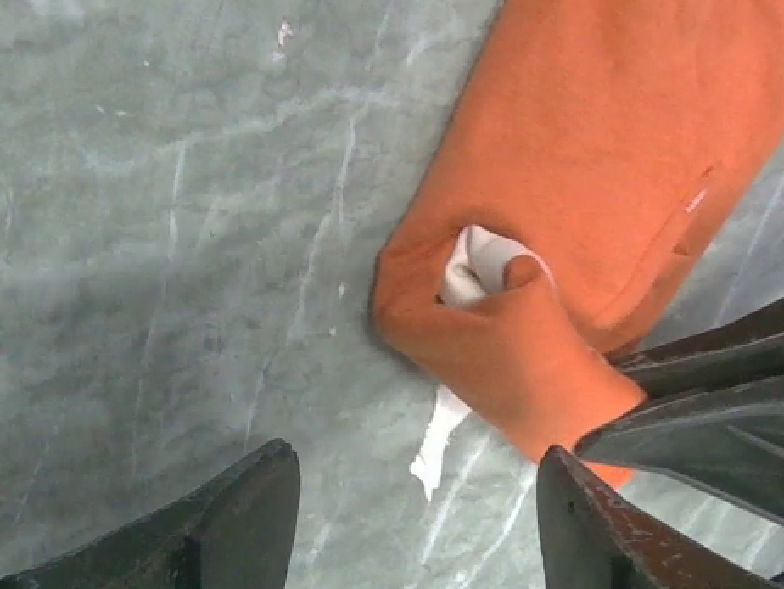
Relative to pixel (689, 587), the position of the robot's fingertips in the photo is higher.
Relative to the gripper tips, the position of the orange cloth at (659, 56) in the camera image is higher.
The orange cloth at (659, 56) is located 112 millimeters from the end effector's fingertips.
